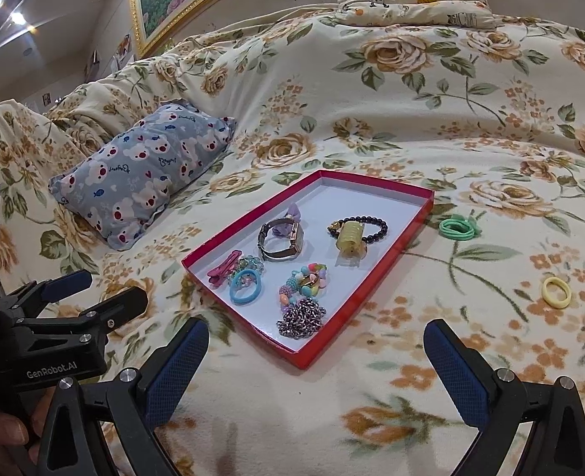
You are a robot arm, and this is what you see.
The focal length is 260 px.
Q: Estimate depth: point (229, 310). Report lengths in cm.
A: 23.6cm.
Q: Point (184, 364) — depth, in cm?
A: 8.8cm.
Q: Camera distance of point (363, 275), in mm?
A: 259mm.
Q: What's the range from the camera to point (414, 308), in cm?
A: 20.0cm.
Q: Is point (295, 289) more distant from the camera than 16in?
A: No.
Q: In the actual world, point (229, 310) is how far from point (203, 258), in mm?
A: 121mm.
